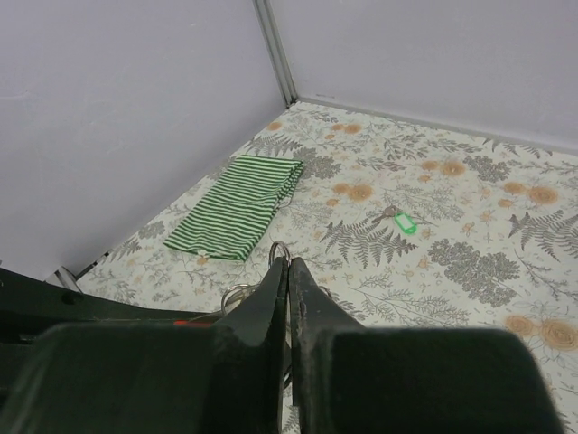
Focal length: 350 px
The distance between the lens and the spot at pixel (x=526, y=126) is 64.7 cm.
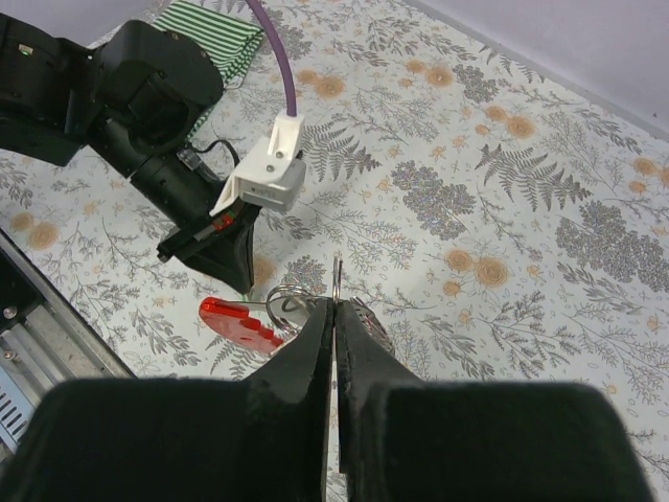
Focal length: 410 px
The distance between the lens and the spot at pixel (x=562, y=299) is 49.0 cm.
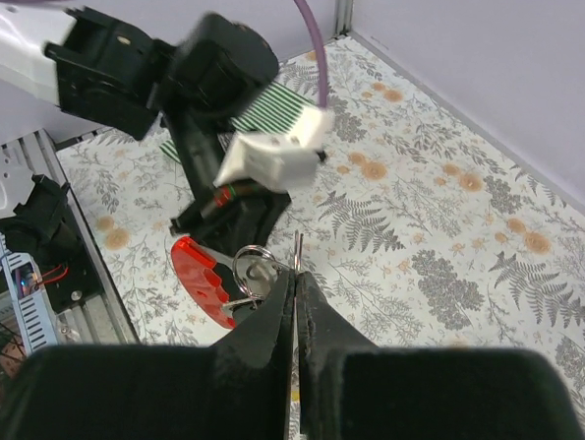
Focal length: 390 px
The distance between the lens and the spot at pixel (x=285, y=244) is 61.2 cm.
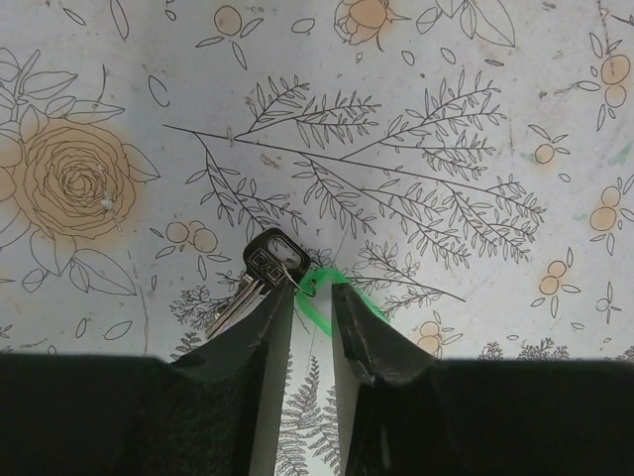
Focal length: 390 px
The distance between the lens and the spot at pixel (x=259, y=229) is 14.8 cm.
